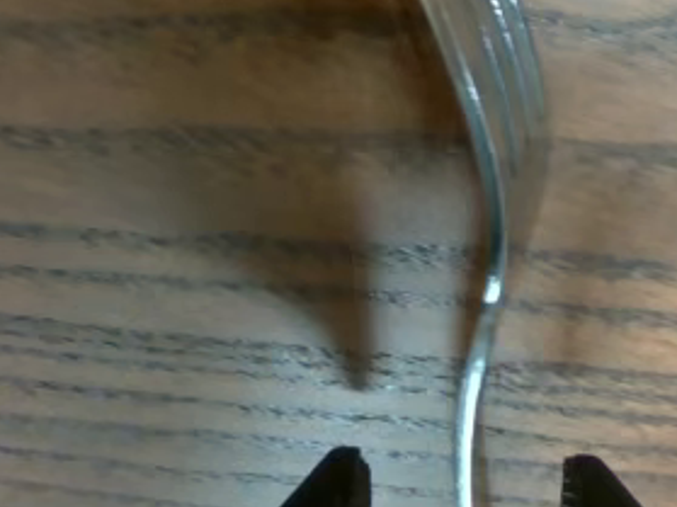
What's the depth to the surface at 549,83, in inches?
3.4 inches
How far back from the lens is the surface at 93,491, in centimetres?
12.0 centimetres
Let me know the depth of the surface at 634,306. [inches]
3.9 inches
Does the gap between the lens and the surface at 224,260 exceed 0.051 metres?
yes
